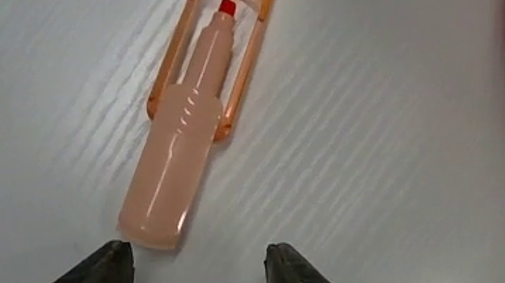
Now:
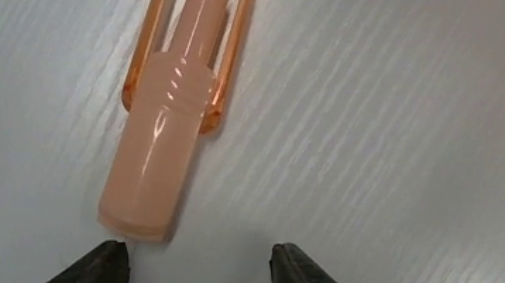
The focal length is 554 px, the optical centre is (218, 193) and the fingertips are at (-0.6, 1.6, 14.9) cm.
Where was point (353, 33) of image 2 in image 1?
[347, 66]
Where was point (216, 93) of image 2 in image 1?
[228, 109]
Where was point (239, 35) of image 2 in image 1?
[250, 60]
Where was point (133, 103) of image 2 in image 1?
[155, 116]
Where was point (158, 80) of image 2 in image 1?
[174, 107]
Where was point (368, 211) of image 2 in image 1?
[352, 221]
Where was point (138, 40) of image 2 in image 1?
[164, 56]
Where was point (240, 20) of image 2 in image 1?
[252, 47]
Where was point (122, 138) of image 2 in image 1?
[142, 153]
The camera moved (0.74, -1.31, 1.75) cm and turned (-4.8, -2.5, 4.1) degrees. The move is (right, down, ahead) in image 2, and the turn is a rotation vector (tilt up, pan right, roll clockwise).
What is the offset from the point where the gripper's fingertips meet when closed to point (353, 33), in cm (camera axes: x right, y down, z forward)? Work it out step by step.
Same point in image 1: (347, 66)
Lens distortion: small
With the camera's turn undone = (347, 66) rotated by (4.8, 2.5, -4.1) degrees = (365, 4)
Parallax in y = 4 - 33 = -29 px
Pixels from centre = 4 - 193 = -189 px
Depth = (focal length * move down - pixels from centre * move ahead) / parallax = (554 * (-1.31) - (-189) * 1.75) / (-29) = (-725.74 - (-330.75)) / (-29) = -394.99 / (-29) = 13.6 cm
Right of the camera = (x - centre x) * depth / focal length = (353 - 218) * 13.6 / 554 = 3.3 cm
Down from the camera = (y - centre y) * depth / focal length = (33 - 193) * 13.6 / 554 = -3.9 cm
From the fingertips = (right, down, depth) - fingertips = (3.3, -3.9, 13.6) - (-0.6, 1.6, 14.9) = (3.9, -5.5, -1.3) cm
Would closing now pinch that exact spot? no
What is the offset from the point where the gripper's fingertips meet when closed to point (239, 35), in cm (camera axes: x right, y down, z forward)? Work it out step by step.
Same point in image 1: (250, 60)
Lens distortion: small
With the camera's turn undone = (250, 60) rotated by (4.8, 2.5, -4.1) degrees = (264, 6)
Parallax in y = 6 - 35 = -29 px
Pixels from centre = 6 - 193 = -187 px
Depth = (focal length * move down - pixels from centre * move ahead) / parallax = (554 * (-1.31) - (-187) * 1.75) / (-29) = (-725.74 - (-327.25)) / (-29) = -398.49 / (-29) = 13.7 cm
Right of the camera = (x - centre x) * depth / focal length = (239 - 218) * 13.7 / 554 = 0.5 cm
Down from the camera = (y - centre y) * depth / focal length = (35 - 193) * 13.7 / 554 = -3.9 cm
From the fingertips = (right, down, depth) - fingertips = (0.5, -3.9, 13.7) - (-0.6, 1.6, 14.9) = (1.1, -5.5, -1.2) cm
Would closing now pinch that exact spot? no
